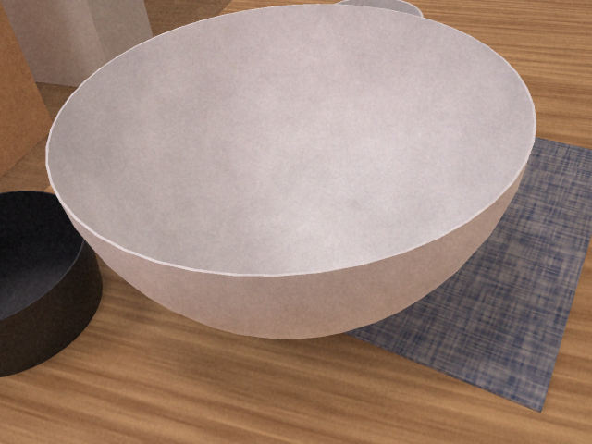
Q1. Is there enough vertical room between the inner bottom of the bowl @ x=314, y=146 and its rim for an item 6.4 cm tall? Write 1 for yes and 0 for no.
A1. 1

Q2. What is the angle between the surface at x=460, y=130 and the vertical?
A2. Approx. 27°.

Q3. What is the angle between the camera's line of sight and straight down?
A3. Approx. 47°.

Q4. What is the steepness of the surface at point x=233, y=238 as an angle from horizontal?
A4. Approx. 0°.

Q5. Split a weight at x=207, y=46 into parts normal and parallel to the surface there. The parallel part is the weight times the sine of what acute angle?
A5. Approx. 80°.

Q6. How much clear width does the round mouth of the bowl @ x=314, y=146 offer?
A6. Approx. 25.3 cm.

